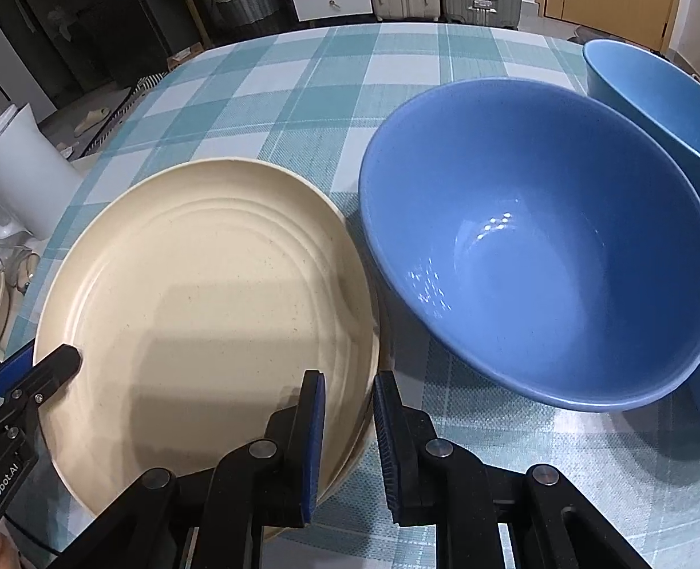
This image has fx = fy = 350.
am i right that the point at 248,178 is further from camera than the point at 320,186
Write 1 for yes and 0 for no.
0
Please report the distance between the lens and the point at 364,371. Use m. Tell me briefly.
About 0.132 m.
How far away from the viewer does the point at 466,93 sit? Use m. Answer in a sentence.
I'd say 0.152 m.
